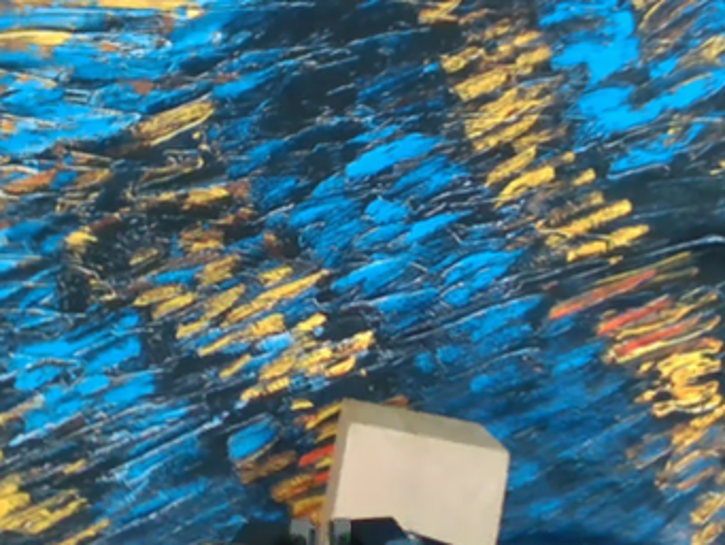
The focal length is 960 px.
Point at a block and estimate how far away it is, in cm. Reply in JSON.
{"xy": [417, 460], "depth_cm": 34.5}
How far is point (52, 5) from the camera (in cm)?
39.4
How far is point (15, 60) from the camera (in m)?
0.39
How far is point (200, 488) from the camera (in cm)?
39.8
